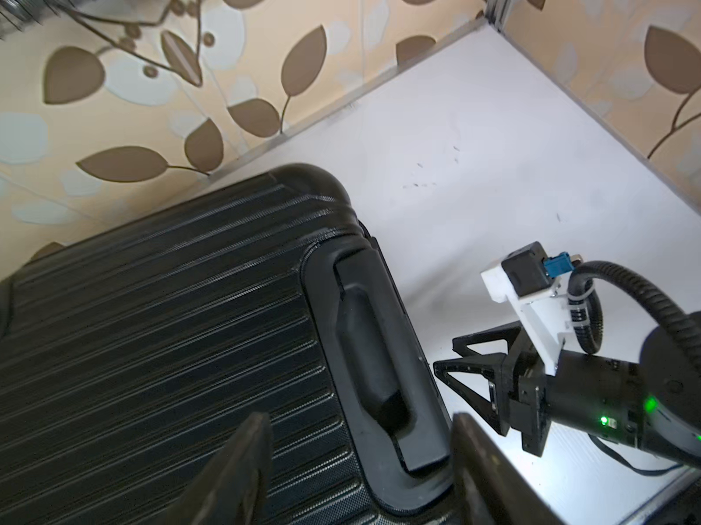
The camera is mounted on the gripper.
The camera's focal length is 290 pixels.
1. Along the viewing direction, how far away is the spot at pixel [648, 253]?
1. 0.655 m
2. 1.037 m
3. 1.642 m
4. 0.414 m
4
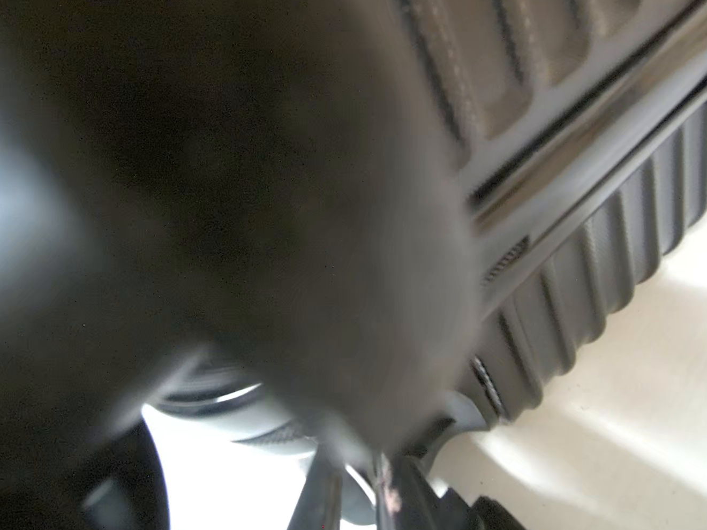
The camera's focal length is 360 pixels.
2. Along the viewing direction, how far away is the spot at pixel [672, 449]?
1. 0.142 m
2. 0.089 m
1
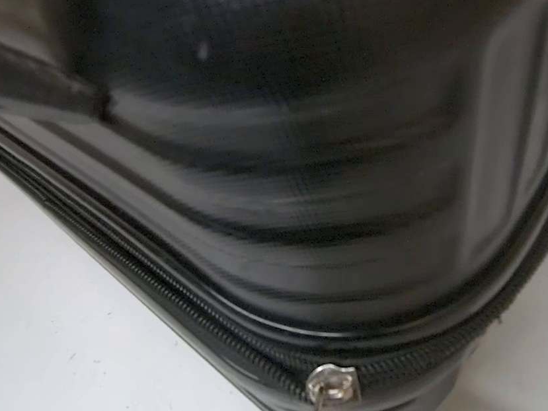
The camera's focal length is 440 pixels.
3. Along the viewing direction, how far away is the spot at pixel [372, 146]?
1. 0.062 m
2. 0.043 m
1
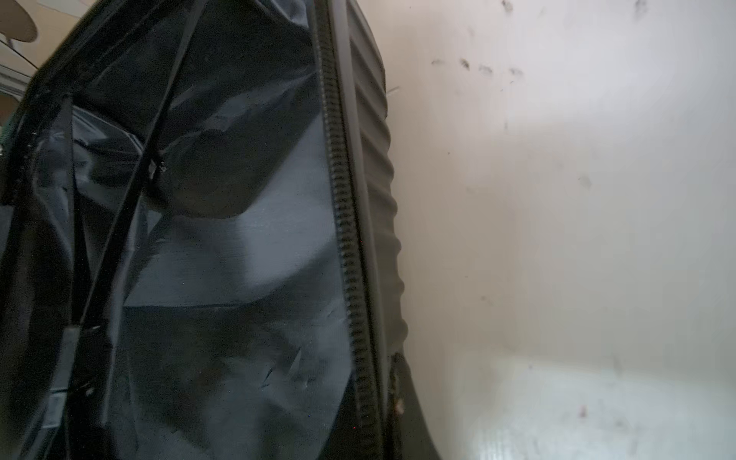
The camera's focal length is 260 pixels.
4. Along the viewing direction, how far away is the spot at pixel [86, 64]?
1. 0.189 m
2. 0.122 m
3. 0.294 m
1
